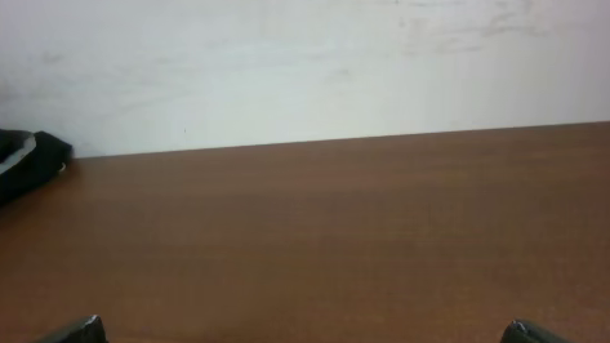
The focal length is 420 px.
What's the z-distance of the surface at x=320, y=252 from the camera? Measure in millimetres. The surface at x=320, y=252 sits about 404 millimetres away.
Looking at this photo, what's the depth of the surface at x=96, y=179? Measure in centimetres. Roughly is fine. 64 centimetres or so.
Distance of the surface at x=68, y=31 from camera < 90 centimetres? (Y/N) Y
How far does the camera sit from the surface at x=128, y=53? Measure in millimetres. Maybe 635 millimetres.
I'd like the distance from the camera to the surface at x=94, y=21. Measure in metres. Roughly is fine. It's 0.62 metres away.
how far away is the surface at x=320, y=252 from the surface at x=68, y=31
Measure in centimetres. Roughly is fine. Straight line: 52 centimetres.
